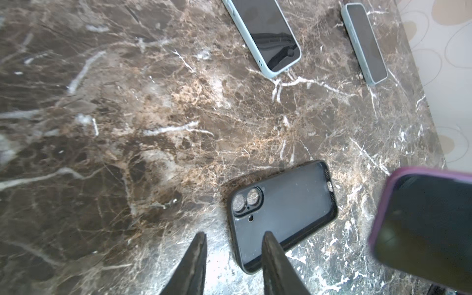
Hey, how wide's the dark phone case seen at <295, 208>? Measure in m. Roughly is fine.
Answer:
about 0.08 meters
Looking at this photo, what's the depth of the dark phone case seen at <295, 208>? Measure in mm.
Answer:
about 194 millimeters
